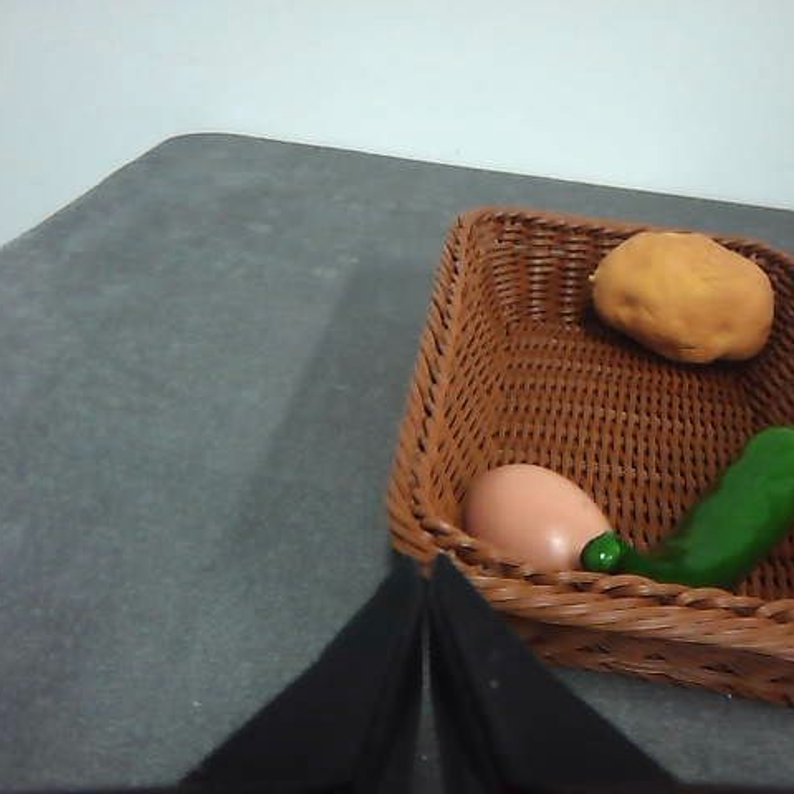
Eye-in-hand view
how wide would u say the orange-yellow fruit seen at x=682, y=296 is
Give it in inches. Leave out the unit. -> 2.5
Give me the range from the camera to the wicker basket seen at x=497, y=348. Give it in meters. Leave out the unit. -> 0.387
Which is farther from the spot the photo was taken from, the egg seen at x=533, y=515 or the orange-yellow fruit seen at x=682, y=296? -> orange-yellow fruit
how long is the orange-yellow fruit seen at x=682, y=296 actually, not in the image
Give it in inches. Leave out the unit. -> 3.6
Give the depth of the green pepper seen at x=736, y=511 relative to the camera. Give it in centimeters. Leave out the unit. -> 26.6
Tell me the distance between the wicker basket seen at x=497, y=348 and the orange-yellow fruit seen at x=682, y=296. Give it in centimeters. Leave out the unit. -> 9.4
